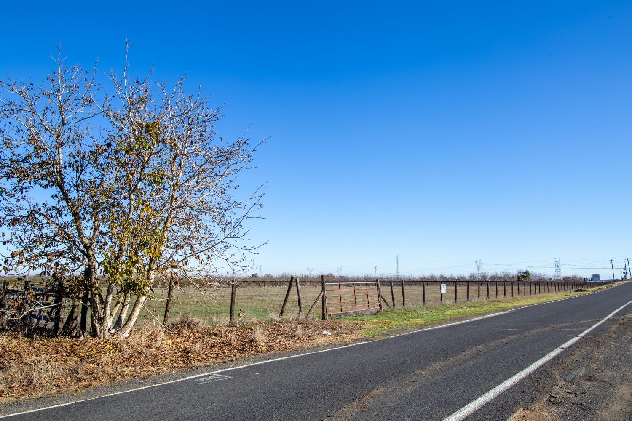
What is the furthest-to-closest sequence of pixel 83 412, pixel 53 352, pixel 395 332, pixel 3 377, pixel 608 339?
pixel 395 332 → pixel 608 339 → pixel 53 352 → pixel 3 377 → pixel 83 412

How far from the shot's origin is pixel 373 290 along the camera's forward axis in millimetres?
21672

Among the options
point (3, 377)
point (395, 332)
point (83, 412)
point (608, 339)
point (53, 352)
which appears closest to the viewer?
point (83, 412)

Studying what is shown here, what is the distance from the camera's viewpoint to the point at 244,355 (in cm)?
979

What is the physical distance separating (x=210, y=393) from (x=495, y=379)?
185 inches

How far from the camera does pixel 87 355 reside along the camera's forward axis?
888cm

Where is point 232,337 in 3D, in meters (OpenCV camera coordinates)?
(-2.42, 3.67, 11.77)

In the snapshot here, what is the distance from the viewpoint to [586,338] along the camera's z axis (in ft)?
37.2

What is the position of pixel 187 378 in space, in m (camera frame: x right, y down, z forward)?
(-2.38, 3.11, 7.53)

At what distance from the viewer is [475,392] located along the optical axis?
6.15 m

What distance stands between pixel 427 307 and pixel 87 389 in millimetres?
20481

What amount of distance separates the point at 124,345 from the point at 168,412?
4808 millimetres

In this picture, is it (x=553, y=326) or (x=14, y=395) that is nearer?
(x=14, y=395)

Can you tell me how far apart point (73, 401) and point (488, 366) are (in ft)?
23.7

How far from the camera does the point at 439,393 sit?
20.0ft

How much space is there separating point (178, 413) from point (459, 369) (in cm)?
503

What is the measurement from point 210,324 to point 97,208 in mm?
5822

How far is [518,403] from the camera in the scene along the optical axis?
5.63m

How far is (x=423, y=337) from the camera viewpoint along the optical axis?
12.0 m

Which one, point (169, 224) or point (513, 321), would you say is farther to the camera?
point (513, 321)

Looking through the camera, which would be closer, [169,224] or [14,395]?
[14,395]

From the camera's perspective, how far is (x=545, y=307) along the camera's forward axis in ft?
77.6

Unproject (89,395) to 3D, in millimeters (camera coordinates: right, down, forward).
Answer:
(-3632, 2969, 6543)
